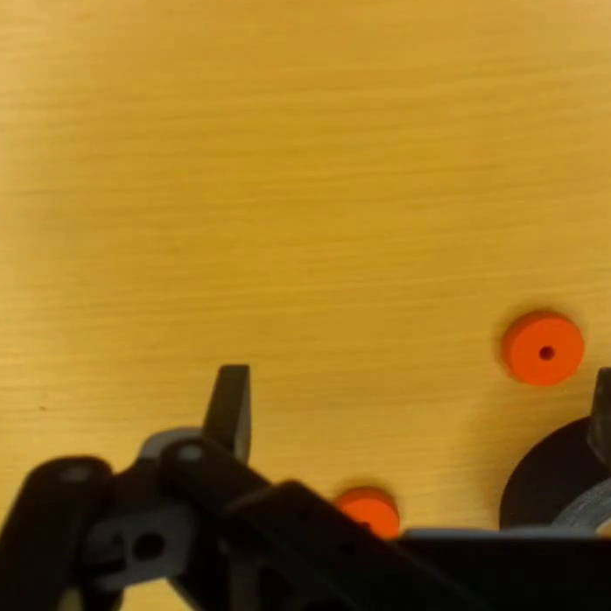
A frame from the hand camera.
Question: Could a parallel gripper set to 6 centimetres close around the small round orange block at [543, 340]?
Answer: Yes.

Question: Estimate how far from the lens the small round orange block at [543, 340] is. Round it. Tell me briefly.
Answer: The small round orange block at [543, 340] has a depth from the camera of 30 centimetres.

